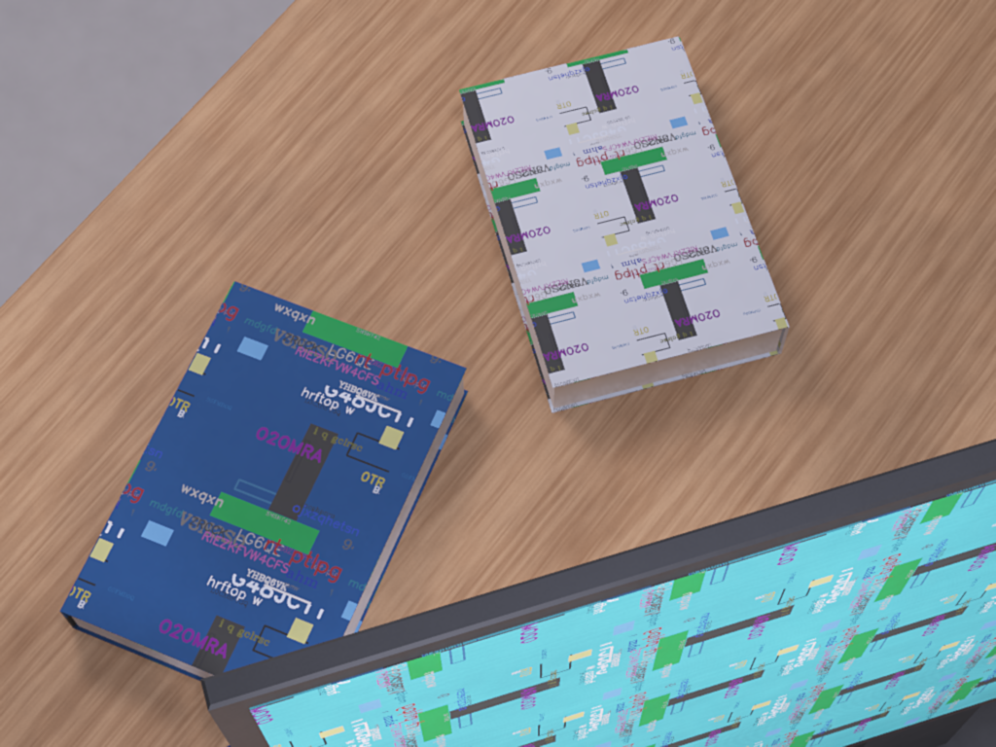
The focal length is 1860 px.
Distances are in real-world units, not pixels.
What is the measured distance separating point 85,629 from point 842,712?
420 mm

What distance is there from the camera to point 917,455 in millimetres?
975

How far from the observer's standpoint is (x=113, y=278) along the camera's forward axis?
40.27 inches

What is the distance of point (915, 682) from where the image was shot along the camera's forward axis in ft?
2.23

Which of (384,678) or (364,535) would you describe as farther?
(364,535)

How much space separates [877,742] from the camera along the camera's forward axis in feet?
2.75

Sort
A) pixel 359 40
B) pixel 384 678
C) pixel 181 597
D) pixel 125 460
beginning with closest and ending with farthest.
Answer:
pixel 384 678, pixel 181 597, pixel 125 460, pixel 359 40

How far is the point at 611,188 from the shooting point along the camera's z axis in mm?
1003

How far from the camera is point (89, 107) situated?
189.1 cm

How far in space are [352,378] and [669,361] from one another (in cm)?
16.6

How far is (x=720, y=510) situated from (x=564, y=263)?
0.504ft

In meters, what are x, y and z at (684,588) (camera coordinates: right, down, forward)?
(0.047, 0.055, 0.470)

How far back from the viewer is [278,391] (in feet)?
3.15

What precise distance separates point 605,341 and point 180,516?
235 mm

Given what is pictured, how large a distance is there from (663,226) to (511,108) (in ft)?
0.36

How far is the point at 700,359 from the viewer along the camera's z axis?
98.1 centimetres

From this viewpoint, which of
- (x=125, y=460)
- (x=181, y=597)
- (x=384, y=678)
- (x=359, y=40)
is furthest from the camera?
(x=359, y=40)

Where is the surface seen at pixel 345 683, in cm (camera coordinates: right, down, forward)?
(-3.7, 7.6, 45.3)

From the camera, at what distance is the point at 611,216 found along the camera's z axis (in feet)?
3.27

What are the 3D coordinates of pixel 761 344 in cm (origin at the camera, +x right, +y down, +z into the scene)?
(14.0, -1.5, 98.6)

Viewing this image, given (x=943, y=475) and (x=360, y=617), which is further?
(x=360, y=617)

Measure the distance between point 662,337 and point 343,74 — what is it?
0.845ft
